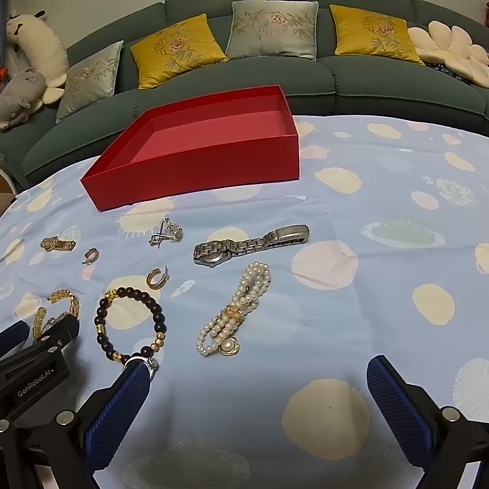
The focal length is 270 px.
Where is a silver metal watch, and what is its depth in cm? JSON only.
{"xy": [211, 253], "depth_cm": 20.2}
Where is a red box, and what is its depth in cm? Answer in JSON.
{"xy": [223, 130], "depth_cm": 35.5}
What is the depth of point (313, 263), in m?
0.18
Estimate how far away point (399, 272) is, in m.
0.17
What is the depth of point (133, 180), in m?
0.24
